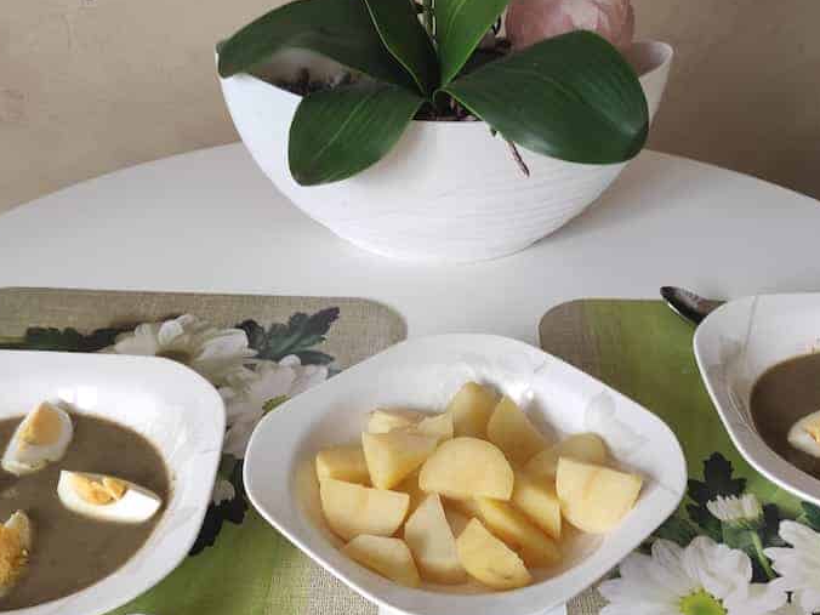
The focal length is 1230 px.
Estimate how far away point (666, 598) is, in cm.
62.9
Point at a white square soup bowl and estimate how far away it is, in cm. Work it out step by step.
Pixel: (434, 391)
Edge pixels: (248, 456), (684, 468)
Span in the image = √((684 − 248)² + (468 − 456)²) = 436 px
Physical span ≈ 23.3 cm
Depth = focal length × physical span ÷ span in the image = 1230 × 23.3 ÷ 436 = 65.7 cm
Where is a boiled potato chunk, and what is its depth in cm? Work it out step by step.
Pixel: (467, 471)
Edge pixels: (420, 467), (514, 474)
Span in the image = √((514 − 420)² + (474 − 467)²) = 94 px
Physical span ≈ 4.8 cm
Depth = focal length × physical span ÷ span in the image = 1230 × 4.8 ÷ 94 = 62.8 cm
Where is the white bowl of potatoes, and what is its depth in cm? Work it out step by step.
Pixel: (462, 478)
Edge pixels: (244, 473), (685, 482)
Span in the image = √((685 − 244)² + (482 − 473)²) = 441 px
Physical span ≈ 22.5 cm
Depth = focal length × physical span ÷ span in the image = 1230 × 22.5 ÷ 441 = 62.8 cm
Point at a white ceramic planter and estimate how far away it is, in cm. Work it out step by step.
Pixel: (432, 176)
Edge pixels: (257, 163), (607, 184)
Span in the image = √((607 − 257)² + (184 − 163)²) = 351 px
Physical span ≈ 22.7 cm
Depth = focal length × physical span ÷ span in the image = 1230 × 22.7 ÷ 351 = 79.5 cm
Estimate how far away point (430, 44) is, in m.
0.787
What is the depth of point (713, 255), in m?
0.877
